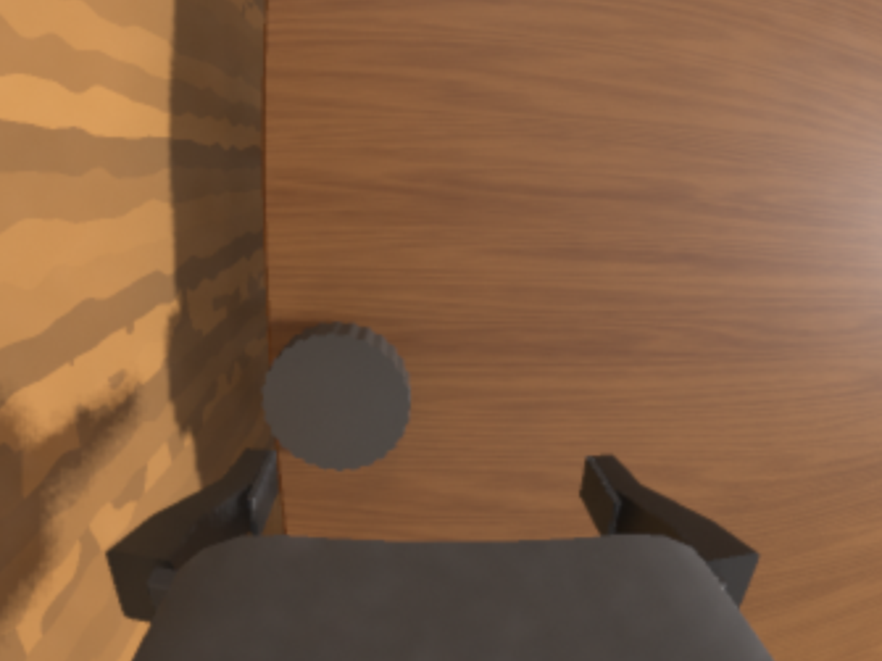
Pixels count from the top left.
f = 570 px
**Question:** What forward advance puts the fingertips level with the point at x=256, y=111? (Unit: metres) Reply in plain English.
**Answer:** Depth-wise, along the approach, the point at x=256, y=111 lies in front of the fingers by 0.25m.

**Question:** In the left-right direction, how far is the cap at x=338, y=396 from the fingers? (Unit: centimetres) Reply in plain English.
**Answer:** Lining my fingers up with the cap at x=338, y=396 takes a sideways move of 3cm left.

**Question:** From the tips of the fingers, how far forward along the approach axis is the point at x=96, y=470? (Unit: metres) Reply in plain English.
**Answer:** The approach depth from the fingertips to the point at x=96, y=470 is about 0.02m.

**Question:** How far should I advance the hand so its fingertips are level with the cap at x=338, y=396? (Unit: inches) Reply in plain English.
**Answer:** Looking down the gripper's axis, the fingertips are behind the cap at x=338, y=396 by 3in.

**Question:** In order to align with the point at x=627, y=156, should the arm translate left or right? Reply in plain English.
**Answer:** The point at x=627, y=156 lies to the gripper's right.

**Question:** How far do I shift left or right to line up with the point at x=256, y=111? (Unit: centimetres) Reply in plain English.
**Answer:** The lateral shift required before the jaws line up with the point at x=256, y=111 is 11cm left.

